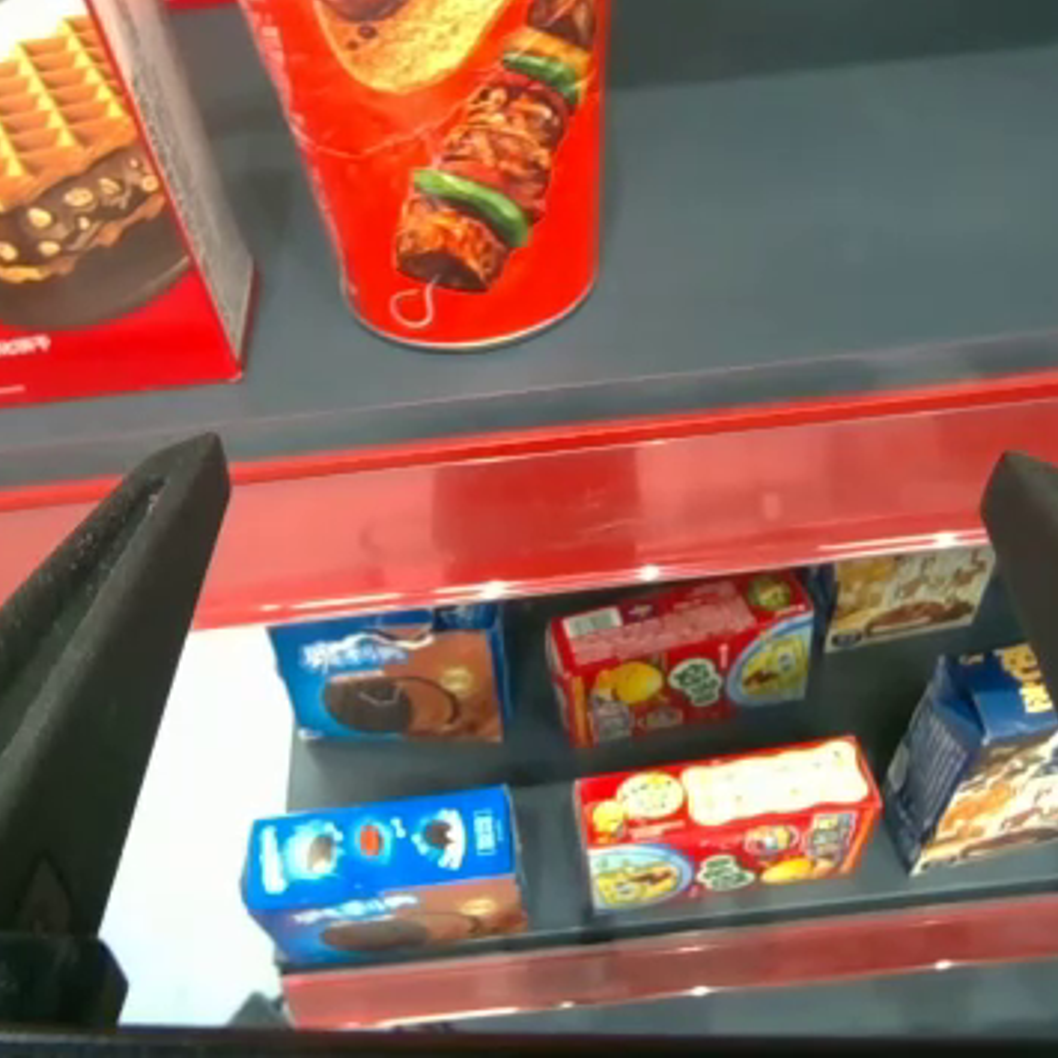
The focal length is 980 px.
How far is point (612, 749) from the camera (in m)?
0.541
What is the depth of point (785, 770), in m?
0.465
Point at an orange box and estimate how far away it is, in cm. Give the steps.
Location: (716, 824)
Edge pixels: (584, 847), (878, 800)
Size in pixels = sqrt((878 - 584)^2 + (847 - 800)^2) = 298 px
Actual size ≈ 14.0 cm
Depth = focal length * actual size / size in pixels = 980 * 14.0 / 298 = 46.0 cm
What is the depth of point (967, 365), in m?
0.208
